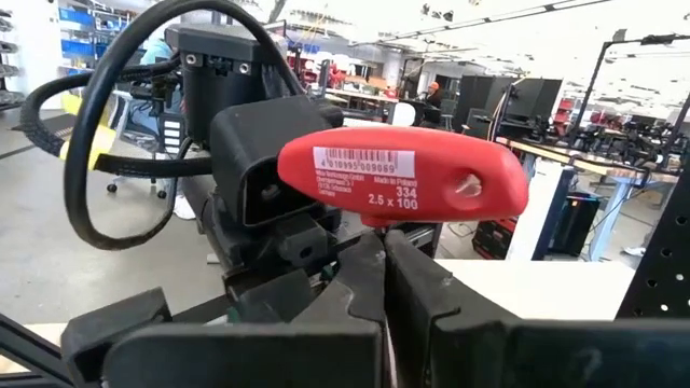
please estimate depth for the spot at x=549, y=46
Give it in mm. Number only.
4632

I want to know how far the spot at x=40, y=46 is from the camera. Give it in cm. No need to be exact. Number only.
433

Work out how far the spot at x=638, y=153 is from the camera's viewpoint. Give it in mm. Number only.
2711

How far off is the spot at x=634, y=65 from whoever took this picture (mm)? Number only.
3617

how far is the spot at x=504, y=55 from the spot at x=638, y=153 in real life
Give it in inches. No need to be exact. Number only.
110

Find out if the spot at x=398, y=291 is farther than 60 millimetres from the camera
Yep.

